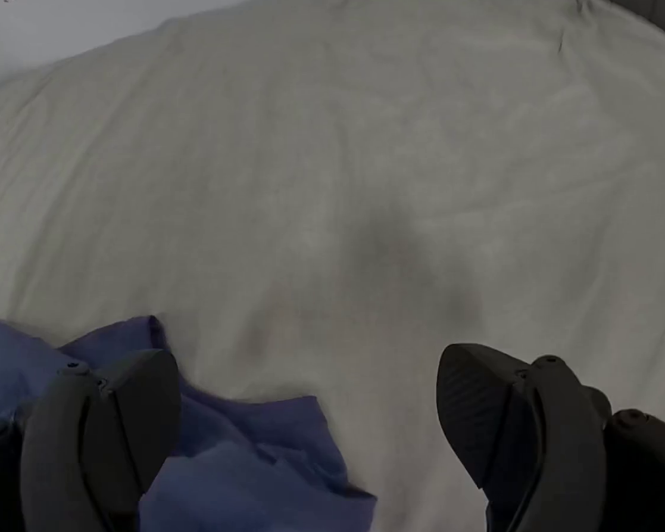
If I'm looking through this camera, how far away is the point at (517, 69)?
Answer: around 30.5 centimetres
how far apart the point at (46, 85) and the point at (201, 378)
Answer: around 80.6 centimetres
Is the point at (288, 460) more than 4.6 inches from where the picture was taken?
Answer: yes
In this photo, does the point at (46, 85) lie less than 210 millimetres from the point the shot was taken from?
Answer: no
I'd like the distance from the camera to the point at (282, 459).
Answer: around 15.9 centimetres
